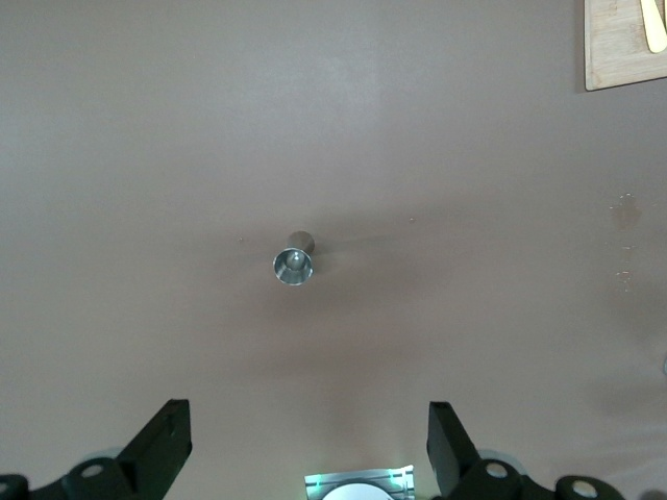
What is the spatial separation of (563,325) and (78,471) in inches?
27.52

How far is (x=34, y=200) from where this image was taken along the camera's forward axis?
22.89 inches

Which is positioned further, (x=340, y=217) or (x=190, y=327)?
(x=190, y=327)

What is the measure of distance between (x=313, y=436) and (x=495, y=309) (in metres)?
0.379

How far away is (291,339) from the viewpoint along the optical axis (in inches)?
25.56

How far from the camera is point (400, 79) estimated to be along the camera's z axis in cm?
54.3

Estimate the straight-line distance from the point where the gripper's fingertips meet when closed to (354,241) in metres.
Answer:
0.451

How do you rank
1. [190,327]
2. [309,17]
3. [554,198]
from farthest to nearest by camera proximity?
[190,327]
[554,198]
[309,17]

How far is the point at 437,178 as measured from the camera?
0.581 metres

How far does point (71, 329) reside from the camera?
2.096ft

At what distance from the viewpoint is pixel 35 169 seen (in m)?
0.569

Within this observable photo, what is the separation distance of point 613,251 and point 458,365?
0.297 meters

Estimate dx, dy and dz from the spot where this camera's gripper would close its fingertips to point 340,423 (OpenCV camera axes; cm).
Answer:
(1.6, 23.0, 53.2)

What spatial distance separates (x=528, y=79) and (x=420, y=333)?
1.315 ft

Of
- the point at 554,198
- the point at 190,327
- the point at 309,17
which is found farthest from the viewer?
the point at 190,327

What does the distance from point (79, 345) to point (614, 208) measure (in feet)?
2.813

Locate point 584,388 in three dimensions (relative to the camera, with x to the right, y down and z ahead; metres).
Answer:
(0.421, 0.228, 0.681)

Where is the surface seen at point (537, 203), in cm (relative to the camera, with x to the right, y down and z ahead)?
(29.5, -7.5, 59.2)

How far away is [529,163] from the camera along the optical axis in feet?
1.889

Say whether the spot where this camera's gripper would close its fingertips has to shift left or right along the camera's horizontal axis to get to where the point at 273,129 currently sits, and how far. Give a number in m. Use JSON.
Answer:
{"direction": "left", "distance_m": 0.078}

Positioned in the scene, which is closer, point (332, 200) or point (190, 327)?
point (332, 200)

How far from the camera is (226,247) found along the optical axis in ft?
1.987

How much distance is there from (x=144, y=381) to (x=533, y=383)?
0.652 m

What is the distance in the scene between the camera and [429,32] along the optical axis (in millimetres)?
527

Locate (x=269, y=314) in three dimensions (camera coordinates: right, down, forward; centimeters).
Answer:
(-10.6, 9.4, 63.7)

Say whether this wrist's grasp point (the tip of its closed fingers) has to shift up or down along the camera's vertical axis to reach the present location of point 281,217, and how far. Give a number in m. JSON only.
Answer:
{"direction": "up", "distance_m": 0.117}
